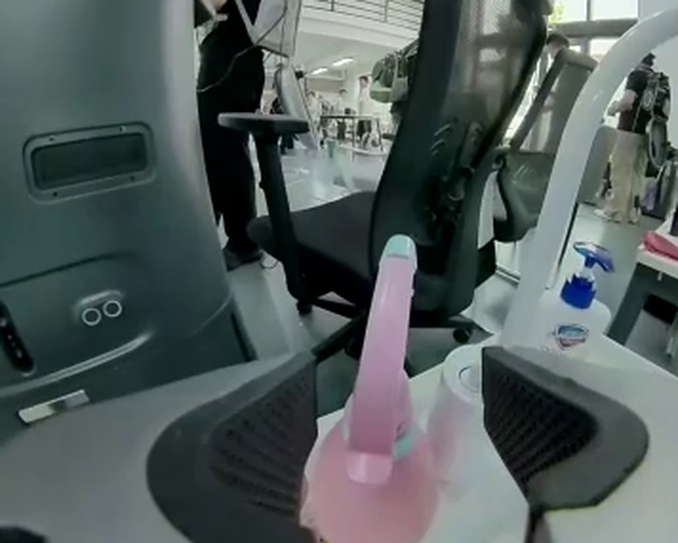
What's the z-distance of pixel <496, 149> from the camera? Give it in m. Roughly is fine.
Approximately 0.43 metres.
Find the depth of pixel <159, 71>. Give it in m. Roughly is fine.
Approximately 0.24 metres.
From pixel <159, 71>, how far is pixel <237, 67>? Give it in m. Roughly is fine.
Approximately 0.95 metres.
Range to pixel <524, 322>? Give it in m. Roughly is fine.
Approximately 0.15 metres.
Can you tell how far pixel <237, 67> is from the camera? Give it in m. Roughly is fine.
Approximately 0.96 metres.
